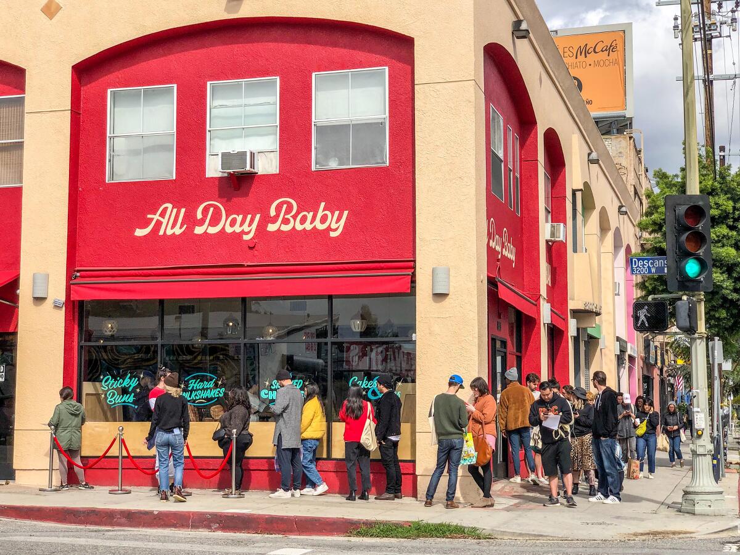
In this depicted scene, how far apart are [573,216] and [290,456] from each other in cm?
1390

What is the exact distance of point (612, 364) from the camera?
29.2m

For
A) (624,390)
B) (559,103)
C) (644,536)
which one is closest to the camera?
(644,536)

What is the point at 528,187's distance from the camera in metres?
19.8

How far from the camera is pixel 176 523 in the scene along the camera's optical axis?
11.8 meters

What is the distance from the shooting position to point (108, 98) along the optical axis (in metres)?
16.4

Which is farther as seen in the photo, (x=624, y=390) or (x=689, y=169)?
(x=624, y=390)

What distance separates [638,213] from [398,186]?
27669 mm

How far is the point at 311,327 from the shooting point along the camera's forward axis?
15.2 metres

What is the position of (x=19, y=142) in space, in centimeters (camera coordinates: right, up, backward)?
(-626, 241, -1666)

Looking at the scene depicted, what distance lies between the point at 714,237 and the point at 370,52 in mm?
11887

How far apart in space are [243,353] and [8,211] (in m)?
5.05

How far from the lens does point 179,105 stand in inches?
634

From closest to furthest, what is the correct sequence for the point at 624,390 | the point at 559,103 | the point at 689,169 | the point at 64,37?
the point at 689,169, the point at 64,37, the point at 559,103, the point at 624,390

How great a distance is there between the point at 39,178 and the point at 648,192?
17.4 m

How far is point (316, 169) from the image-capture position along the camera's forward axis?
15.4 metres

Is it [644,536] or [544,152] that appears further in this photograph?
[544,152]

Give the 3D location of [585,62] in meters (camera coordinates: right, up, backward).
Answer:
(10.42, 10.39, -45.09)

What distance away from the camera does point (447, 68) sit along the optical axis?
1462 centimetres

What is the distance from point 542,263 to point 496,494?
21.1 feet

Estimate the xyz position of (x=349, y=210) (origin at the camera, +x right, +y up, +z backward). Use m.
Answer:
(-0.33, 1.08, -15.12)

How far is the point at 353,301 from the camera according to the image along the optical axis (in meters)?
15.2

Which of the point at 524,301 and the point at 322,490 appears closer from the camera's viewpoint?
the point at 322,490
